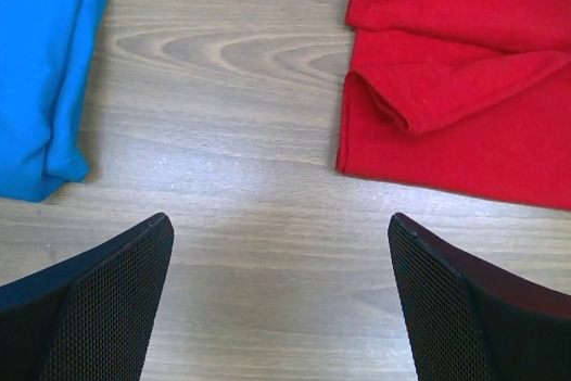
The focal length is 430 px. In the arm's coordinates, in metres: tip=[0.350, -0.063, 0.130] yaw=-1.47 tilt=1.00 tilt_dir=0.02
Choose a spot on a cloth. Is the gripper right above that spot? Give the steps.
Cloth: pixel (492, 84)
Where the gripper would land: (261, 223)
Error right in the image ≈ 0.153 m
Error up in the image ≈ 0.092 m
Image right, in the arm's axes = (cos(yaw), sin(yaw)) = (cos(-1.47), sin(-1.47)) = (0.101, -0.995)
Image up, in the arm's axes = (-sin(yaw), cos(yaw)) = (0.995, 0.101)
Move = error right × image right + error up × image up = 0.153 × (0.101, -0.995) + 0.092 × (0.995, 0.101) = (0.107, -0.143) m
Goal = tip + move = (0.350, -0.063) + (0.107, -0.143) = (0.457, -0.206) m
Length of the move = √(0.107² + (-0.143)²) = 0.179 m
Lined up (within 0.02 m)? 0.179 ≥ 0.02, so no
